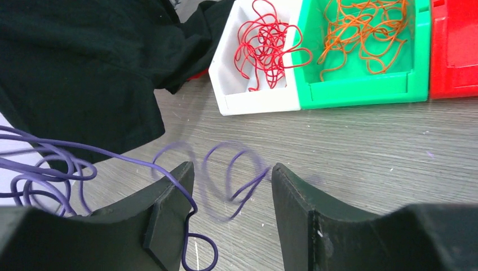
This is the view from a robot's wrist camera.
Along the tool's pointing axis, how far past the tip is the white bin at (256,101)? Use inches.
approximately 6.3 in

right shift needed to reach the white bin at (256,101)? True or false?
true

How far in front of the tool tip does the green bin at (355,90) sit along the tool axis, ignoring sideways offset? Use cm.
approximately 11.5 cm

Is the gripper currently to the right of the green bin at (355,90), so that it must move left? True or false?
false

